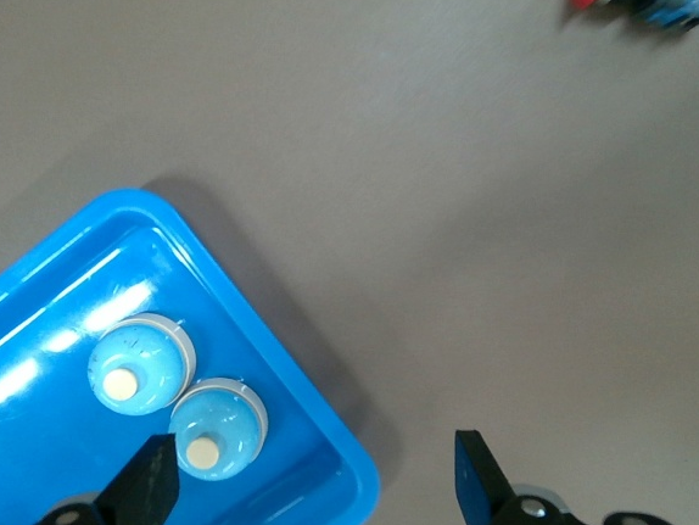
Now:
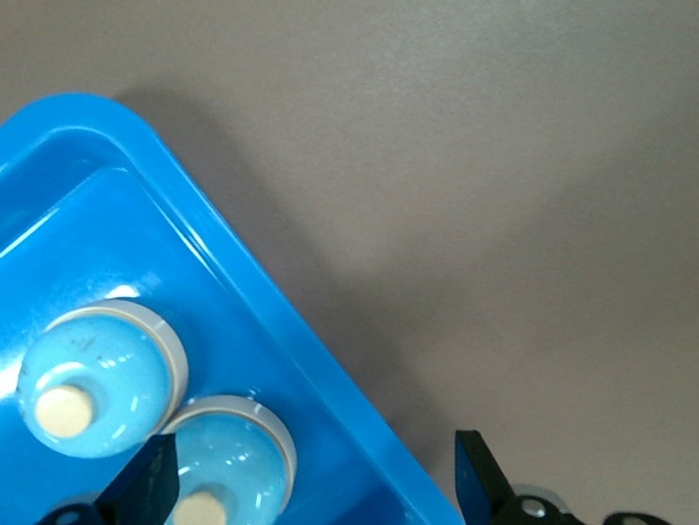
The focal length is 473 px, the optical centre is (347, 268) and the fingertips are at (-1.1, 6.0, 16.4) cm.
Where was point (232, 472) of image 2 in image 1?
[224, 427]
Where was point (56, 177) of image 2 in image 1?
[112, 235]
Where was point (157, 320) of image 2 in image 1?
[175, 327]
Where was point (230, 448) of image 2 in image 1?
[223, 412]
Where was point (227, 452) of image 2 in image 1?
[221, 414]
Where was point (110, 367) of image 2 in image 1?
[147, 357]
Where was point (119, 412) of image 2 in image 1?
[153, 386]
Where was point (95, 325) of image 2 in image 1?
[138, 331]
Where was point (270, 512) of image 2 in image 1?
[248, 455]
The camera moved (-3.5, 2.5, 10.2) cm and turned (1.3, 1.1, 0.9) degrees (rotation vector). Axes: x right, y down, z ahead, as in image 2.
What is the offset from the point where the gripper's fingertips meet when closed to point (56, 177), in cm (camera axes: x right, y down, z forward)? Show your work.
Match in image 1: (112, 235)
Lens distortion: small
Corrected for the turn = (112, 235) rotated by (-1.3, -1.1, -0.9) degrees = (100, 249)
Shift in y = 249 - 177 = 72 px
Pixels from centre = 249 - 268 = -19 px
Depth = (focal length * move down - pixels from centre * move ahead) / shift = (473 * 2.5 - (-19) * 10.2) / 72 = (1182.5 - (-193.8)) / 72 = 1376.3 / 72 = 19.1 cm
Right of the camera = (x - centre x) * depth / focal length = (56 - 347) * 19.1 / 473 = -11.8 cm
Down from the camera = (y - centre y) * depth / focal length = (177 - 268) * 19.1 / 473 = -3.7 cm
From the fingertips = (right, down, depth) - fingertips = (-11.8, -3.7, 19.1) - (-1.1, 6.0, 16.4) = (-10.7, -9.7, 2.7) cm
Would closing now pinch that exact spot? no
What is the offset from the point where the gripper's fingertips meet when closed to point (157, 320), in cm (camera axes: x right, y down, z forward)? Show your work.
Match in image 1: (175, 327)
Lens distortion: small
Corrected for the turn = (175, 327) rotated by (-1.3, -1.1, -0.9) degrees = (165, 341)
Shift in y = 341 - 320 = 21 px
Pixels from centre = 341 - 268 = 73 px
Depth = (focal length * move down - pixels from centre * move ahead) / shift = (473 * 2.5 - 73 * 10.2) / 21 = (1182.5 - 744.6) / 21 = 437.9 / 21 = 20.9 cm
Right of the camera = (x - centre x) * depth / focal length = (157 - 347) * 20.9 / 473 = -8.4 cm
Down from the camera = (y - centre y) * depth / focal length = (320 - 268) * 20.9 / 473 = 2.3 cm
From the fingertips = (right, down, depth) - fingertips = (-8.4, 2.3, 20.9) - (-1.1, 6.0, 16.4) = (-7.3, -3.7, 4.5) cm
Would closing now pinch that exact spot? no
